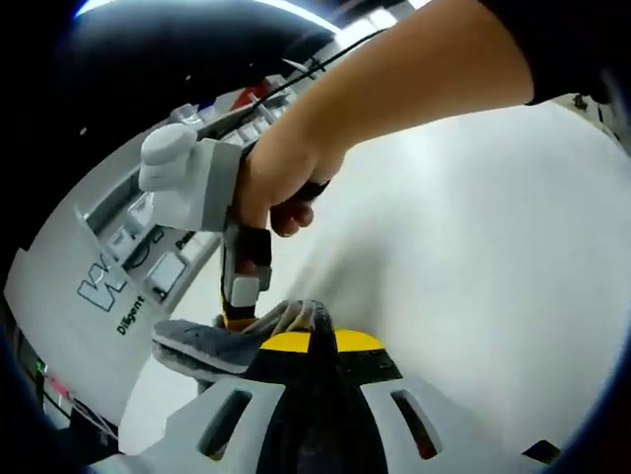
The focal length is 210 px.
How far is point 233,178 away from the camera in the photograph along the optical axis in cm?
12.3

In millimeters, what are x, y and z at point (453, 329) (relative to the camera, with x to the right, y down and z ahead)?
(86, 59, 104)

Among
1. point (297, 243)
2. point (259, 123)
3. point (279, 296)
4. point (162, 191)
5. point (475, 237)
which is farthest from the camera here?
point (259, 123)

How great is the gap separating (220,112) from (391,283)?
4.219 metres

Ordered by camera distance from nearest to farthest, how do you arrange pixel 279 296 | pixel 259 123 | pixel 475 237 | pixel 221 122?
pixel 475 237, pixel 279 296, pixel 221 122, pixel 259 123

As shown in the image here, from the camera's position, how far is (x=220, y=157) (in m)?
0.113

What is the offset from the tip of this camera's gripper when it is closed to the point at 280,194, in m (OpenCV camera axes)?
(-0.023, -0.078, 0.009)

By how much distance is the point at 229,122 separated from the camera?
2.670m

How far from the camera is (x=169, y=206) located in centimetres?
11.3

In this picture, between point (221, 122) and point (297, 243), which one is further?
point (221, 122)

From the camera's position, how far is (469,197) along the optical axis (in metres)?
0.169

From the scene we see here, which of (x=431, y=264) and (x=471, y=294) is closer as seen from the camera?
(x=471, y=294)

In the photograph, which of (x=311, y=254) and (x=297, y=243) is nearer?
(x=311, y=254)

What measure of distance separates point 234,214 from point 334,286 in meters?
0.128

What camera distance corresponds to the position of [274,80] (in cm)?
383.6

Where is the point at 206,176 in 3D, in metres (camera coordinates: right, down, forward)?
(-0.069, -0.037, 0.112)

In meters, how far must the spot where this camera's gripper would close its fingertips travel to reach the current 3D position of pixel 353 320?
0.056

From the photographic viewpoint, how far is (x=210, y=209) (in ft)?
0.401

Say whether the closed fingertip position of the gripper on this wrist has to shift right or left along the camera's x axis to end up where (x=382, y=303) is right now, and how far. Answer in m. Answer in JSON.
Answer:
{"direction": "right", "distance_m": 0.054}

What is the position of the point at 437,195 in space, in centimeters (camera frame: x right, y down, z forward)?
(13.4, -4.6, 20.7)

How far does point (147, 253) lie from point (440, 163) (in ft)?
8.641

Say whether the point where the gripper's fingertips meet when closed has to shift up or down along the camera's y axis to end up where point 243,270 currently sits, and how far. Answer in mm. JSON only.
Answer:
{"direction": "up", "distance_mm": 26}

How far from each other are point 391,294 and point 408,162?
0.242m

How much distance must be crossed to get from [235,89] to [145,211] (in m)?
3.487

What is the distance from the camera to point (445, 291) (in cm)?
12.8

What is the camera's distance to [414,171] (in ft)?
0.909

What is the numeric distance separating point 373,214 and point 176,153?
0.230 meters
